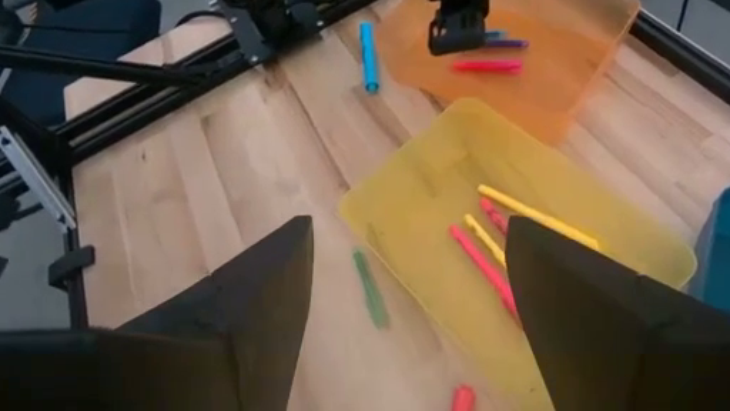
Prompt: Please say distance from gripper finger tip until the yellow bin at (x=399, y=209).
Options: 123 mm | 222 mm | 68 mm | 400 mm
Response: 400 mm

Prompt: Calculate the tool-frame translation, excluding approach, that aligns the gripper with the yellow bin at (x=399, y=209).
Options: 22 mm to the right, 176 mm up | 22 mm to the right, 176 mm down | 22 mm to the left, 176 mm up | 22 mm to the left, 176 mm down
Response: 22 mm to the right, 176 mm down

